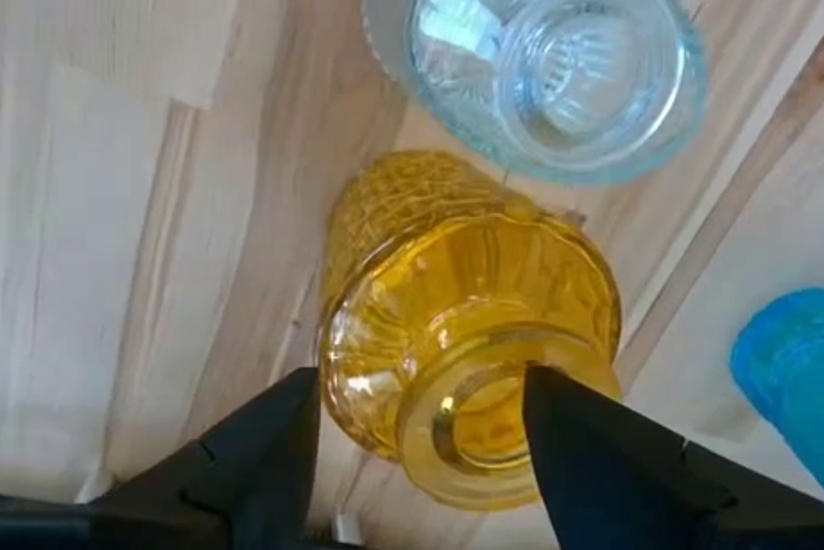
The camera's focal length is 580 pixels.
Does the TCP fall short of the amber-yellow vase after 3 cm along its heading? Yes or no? No.
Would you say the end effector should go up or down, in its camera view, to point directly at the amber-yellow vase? Up.
